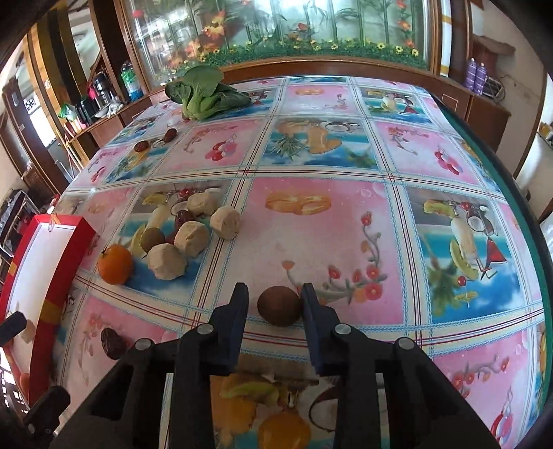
[INFO] the surface at (x=259, y=208) depth from viewpoint: 18 cm.
[INFO] the surface at (x=356, y=121)/the surface at (x=191, y=259) farther from lens: The surface at (x=356, y=121).
[INFO] less depth (the surface at (x=111, y=333) vs the surface at (x=277, y=150)): The surface at (x=111, y=333).
[INFO] proximity winner the surface at (x=103, y=228) vs the surface at (x=170, y=130): The surface at (x=103, y=228).
[INFO] 3D distance between the surface at (x=356, y=121) and the surface at (x=170, y=130): 30 cm.
[INFO] spatial distance the surface at (x=277, y=150) to the surface at (x=191, y=259): 15 cm.
